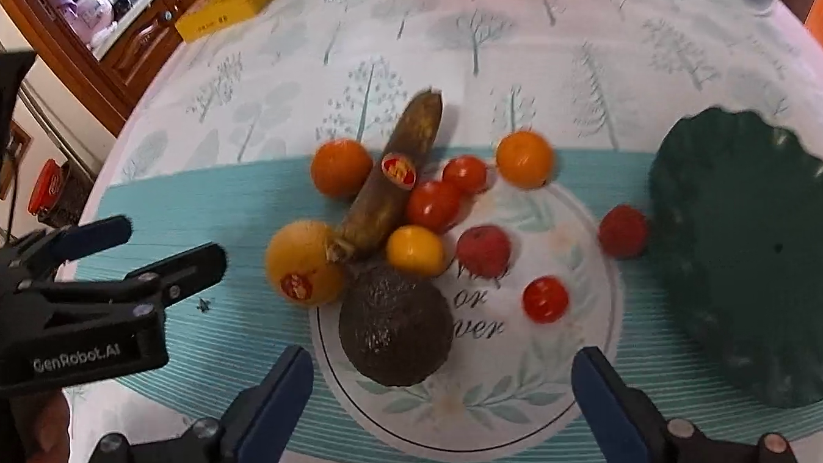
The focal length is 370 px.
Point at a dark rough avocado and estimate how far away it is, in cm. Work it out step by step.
Location: (395, 319)
Edges: (341, 309), (450, 348)
Size in pixels = sqrt((450 - 341)^2 + (348 - 309)^2) = 116 px
Real size ≈ 5.9 cm
Depth = focal length * real size / size in pixels = 370 * 5.9 / 116 = 18.8 cm
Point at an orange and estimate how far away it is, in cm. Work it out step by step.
Location: (340, 168)
Edges: (324, 195), (354, 140)
Size in pixels = sqrt((354 - 324)^2 + (195 - 140)^2) = 63 px
Real size ≈ 4.5 cm
Depth = focal length * real size / size in pixels = 370 * 4.5 / 63 = 26.4 cm
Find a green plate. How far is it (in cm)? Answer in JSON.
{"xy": [757, 250], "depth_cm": 20.3}
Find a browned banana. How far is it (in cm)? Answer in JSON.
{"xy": [374, 215], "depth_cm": 22.2}
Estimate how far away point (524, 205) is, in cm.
25.4
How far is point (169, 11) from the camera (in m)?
1.03
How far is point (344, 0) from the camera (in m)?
0.43
